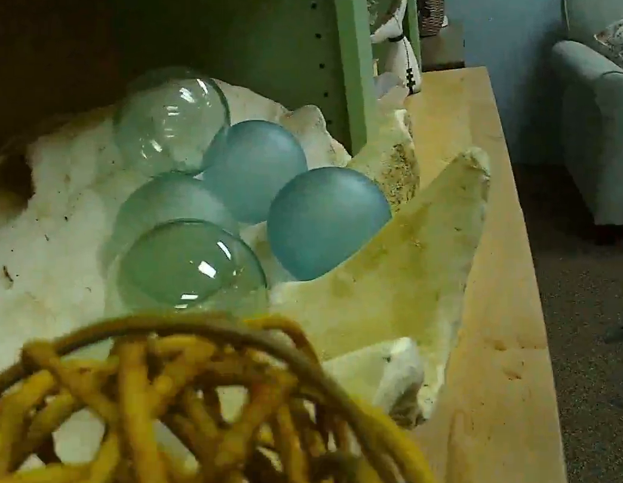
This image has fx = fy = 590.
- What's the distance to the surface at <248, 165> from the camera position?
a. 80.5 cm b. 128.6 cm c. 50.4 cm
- c. 50.4 cm
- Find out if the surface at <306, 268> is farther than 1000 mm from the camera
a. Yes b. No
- b. No
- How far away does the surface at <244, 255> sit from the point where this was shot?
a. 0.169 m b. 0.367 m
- b. 0.367 m
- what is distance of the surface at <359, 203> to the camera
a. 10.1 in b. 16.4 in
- b. 16.4 in
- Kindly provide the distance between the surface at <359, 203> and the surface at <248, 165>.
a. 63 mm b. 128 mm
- b. 128 mm
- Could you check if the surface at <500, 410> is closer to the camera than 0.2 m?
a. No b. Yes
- a. No
